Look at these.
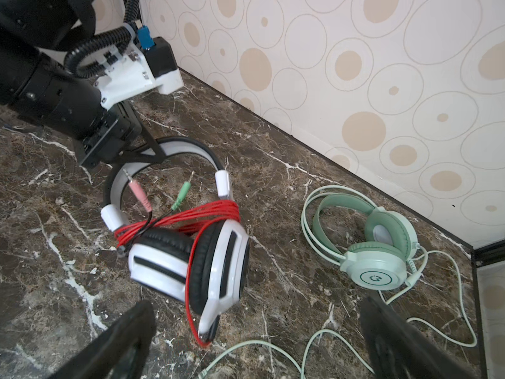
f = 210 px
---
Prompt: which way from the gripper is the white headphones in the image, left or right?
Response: left

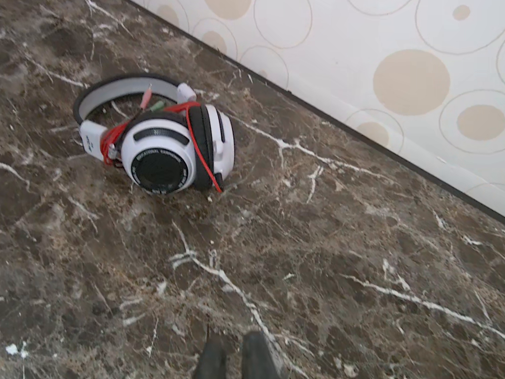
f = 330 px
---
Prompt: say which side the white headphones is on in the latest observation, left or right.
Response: left

